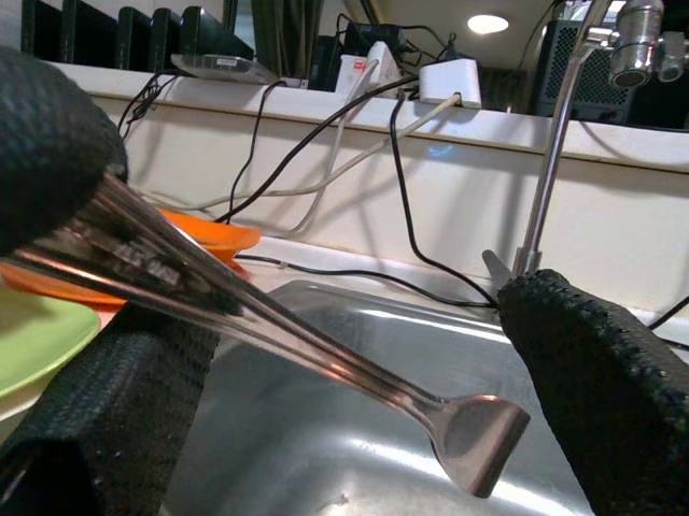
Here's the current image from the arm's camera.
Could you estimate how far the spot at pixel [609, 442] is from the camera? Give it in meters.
0.066 m
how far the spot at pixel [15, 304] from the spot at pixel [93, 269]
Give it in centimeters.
32.5 cm
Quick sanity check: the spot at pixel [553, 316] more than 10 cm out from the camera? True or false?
false
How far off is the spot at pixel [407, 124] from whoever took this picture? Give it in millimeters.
532 mm
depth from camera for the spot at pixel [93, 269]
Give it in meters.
0.061 m
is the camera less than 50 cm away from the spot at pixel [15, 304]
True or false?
true
